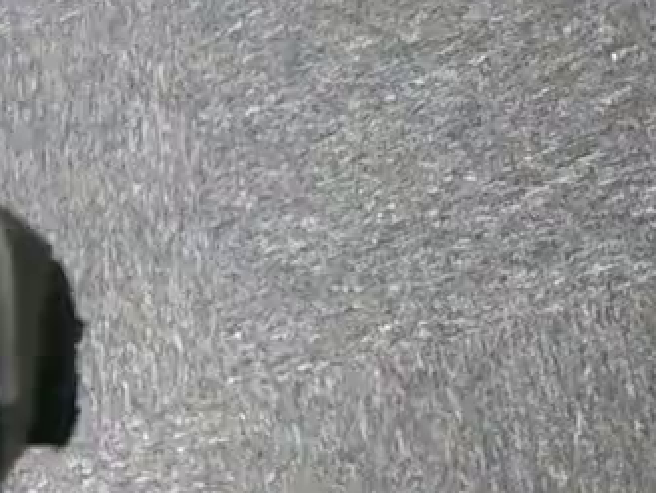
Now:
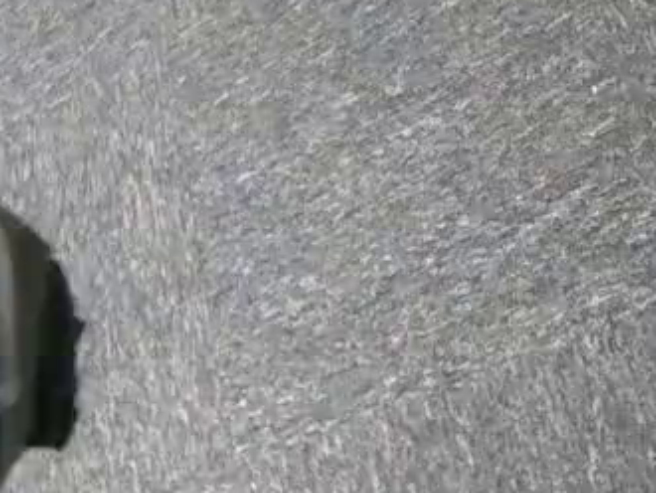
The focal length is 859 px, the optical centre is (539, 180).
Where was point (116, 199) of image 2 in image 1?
[122, 120]
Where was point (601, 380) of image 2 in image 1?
[595, 348]
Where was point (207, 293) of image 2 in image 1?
[208, 223]
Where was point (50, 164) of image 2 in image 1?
[58, 77]
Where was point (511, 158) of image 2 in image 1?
[524, 118]
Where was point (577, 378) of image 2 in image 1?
[571, 344]
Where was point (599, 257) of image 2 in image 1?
[603, 227]
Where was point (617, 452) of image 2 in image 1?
[604, 420]
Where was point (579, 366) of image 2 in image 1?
[574, 332]
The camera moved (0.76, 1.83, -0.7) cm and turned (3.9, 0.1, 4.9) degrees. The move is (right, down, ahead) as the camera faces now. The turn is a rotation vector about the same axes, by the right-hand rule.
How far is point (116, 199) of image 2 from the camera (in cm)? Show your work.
In image 1: (122, 120)
Lens distortion: small
With the camera's turn undone = (122, 120) rotated by (-3.9, -0.1, -4.9) degrees = (119, 214)
Disparity in y = 214 - 199 = 15 px
Pixels from centre = 214 - 180 = 34 px
Depth = (focal length × move down - pixels from centre × move ahead) / disparity = (859 × 1.83 - 34 × (-0.7)) / 15 = (1571.97 - (-23.8)) / 15 = 1595.77 / 15 = 106.4 cm
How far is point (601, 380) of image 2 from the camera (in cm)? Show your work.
In image 1: (595, 348)
Lens distortion: small
With the camera's turn undone = (595, 348) rotated by (-3.9, -0.1, -4.9) degrees = (611, 404)
Disparity in y = 404 - 380 = 24 px
Pixels from centre = 404 - 180 = 224 px
Depth = (focal length × move down - pixels from centre × move ahead) / disparity = (859 × 1.83 - 224 × (-0.7)) / 24 = (1571.97 - (-156.8)) / 24 = 1728.77 / 24 = 72.0 cm
